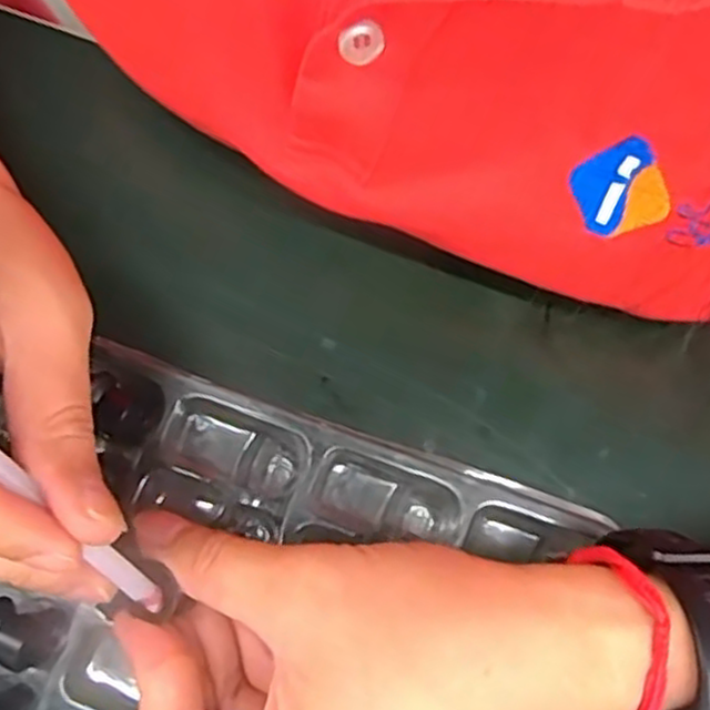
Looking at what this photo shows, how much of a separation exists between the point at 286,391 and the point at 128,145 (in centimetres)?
12.2

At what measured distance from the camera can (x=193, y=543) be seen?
0.685 feet

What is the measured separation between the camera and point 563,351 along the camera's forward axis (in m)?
0.289

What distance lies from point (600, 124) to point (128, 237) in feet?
0.596

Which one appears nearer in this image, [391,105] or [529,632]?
[529,632]

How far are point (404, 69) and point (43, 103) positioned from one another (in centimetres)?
16.9

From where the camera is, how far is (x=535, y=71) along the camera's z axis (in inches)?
8.02

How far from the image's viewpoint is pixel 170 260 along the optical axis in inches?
12.14

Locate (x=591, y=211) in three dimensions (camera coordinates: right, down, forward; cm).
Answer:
(6.4, -3.9, 22.6)

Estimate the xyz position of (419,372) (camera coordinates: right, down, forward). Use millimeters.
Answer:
(23, 6, 287)

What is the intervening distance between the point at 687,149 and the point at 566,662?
123mm

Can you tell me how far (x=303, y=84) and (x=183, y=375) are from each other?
0.095 m

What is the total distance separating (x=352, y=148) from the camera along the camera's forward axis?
0.241 m

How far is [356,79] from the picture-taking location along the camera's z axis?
0.725 feet

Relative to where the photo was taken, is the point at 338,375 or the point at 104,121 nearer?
the point at 338,375

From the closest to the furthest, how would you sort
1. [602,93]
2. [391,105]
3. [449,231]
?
[602,93] < [391,105] < [449,231]

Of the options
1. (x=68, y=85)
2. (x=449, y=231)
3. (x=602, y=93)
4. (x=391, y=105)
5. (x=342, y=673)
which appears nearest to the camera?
(x=342, y=673)

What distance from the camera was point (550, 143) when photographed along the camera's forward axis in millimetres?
216

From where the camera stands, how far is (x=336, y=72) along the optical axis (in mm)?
221

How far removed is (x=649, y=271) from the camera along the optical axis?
0.236 meters

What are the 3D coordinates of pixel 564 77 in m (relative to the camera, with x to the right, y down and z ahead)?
(0.050, -0.067, 0.202)

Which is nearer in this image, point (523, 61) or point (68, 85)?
point (523, 61)

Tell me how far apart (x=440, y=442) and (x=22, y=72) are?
21.3cm
